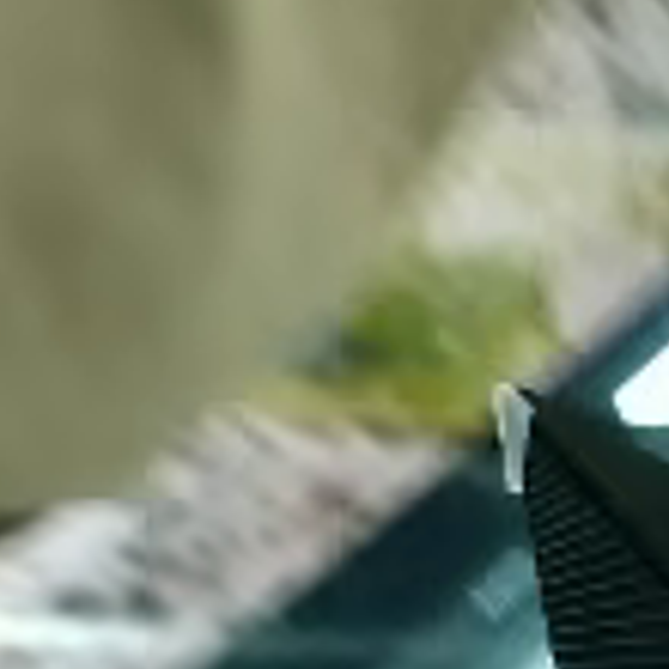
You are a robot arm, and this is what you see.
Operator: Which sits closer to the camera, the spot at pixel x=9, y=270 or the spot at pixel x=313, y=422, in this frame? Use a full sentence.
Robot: Of the spot at pixel x=9, y=270 and the spot at pixel x=313, y=422, the lower depth value goes to the spot at pixel x=9, y=270.
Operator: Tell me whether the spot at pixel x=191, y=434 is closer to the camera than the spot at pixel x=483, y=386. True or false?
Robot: true
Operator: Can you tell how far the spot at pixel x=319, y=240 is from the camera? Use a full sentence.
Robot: From the lens, the spot at pixel x=319, y=240 is about 432 mm away.
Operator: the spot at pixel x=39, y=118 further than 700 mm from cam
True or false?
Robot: false
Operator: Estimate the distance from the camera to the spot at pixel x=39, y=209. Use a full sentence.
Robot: Along the camera's viewing axis, the spot at pixel x=39, y=209 is 362 mm out.
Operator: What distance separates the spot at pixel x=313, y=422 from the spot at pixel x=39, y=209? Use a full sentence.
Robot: Taking depth into account, the spot at pixel x=313, y=422 and the spot at pixel x=39, y=209 are 115 mm apart.
